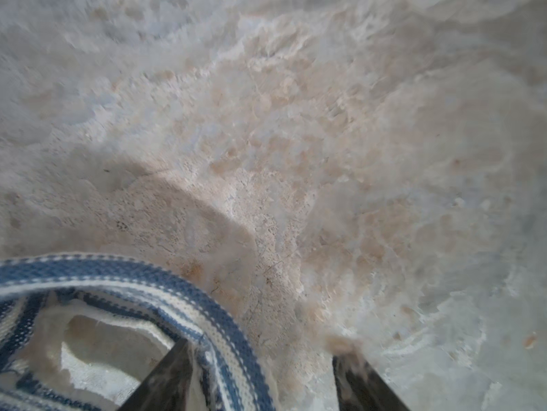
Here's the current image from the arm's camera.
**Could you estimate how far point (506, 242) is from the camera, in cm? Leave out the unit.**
14.6

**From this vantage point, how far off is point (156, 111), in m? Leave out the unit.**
0.120

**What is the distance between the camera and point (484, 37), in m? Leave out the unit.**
0.132

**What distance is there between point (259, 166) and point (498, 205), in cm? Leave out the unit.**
14.0

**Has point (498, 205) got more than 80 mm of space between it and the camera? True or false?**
True

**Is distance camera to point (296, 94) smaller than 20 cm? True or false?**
True

